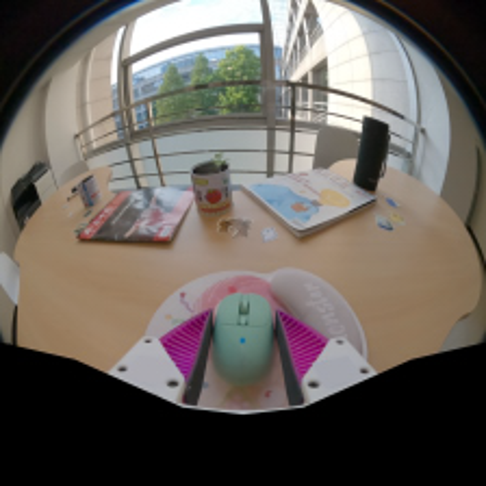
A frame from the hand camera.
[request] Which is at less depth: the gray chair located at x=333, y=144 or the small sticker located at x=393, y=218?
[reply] small sticker
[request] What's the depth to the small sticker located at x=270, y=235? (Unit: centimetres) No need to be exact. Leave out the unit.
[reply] 31
